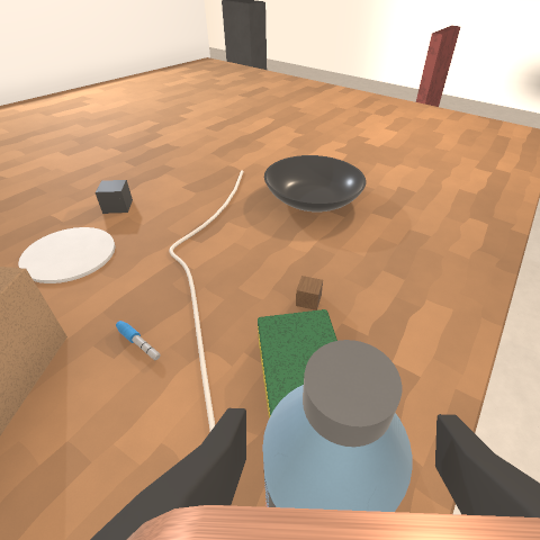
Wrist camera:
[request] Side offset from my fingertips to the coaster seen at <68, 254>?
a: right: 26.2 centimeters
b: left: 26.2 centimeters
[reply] b: left: 26.2 centimeters
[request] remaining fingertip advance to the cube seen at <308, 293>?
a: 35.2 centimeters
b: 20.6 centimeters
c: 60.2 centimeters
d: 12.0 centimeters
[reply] b: 20.6 centimeters
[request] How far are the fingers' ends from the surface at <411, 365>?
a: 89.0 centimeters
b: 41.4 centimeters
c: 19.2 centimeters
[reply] c: 19.2 centimeters
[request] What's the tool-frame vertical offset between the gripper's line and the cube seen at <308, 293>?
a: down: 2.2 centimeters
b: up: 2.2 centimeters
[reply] b: up: 2.2 centimeters
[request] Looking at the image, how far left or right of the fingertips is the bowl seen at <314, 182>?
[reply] left: 1.1 centimeters
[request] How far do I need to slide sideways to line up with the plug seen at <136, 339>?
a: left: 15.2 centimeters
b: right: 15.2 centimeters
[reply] a: left: 15.2 centimeters
